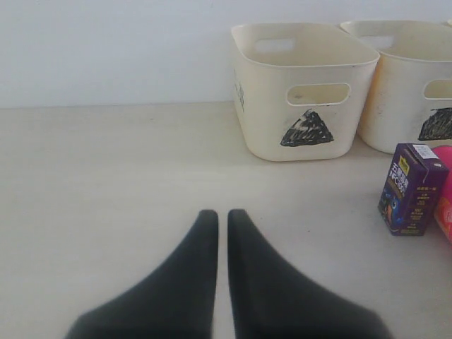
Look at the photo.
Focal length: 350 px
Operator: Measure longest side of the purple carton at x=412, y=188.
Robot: 0.098 metres end to end.
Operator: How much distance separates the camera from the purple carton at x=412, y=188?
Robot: 0.336 metres from the camera.
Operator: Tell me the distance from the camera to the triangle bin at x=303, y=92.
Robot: The triangle bin at x=303, y=92 sits about 0.496 metres away.
